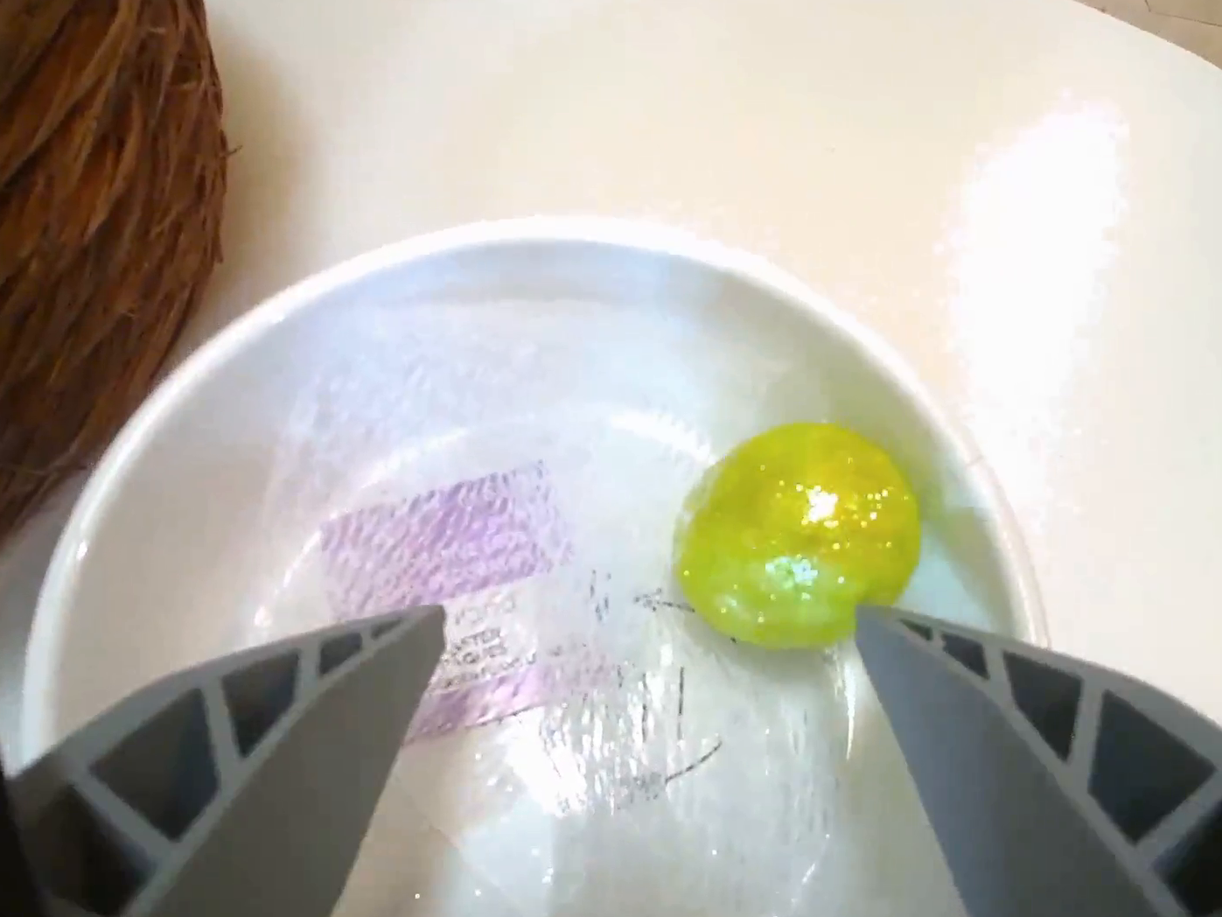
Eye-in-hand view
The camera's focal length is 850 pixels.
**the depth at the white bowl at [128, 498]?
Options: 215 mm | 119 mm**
119 mm

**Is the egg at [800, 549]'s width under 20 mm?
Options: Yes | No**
No

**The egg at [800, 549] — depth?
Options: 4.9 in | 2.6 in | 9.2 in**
4.9 in

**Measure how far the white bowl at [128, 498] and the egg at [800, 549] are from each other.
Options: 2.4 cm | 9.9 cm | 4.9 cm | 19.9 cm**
9.9 cm

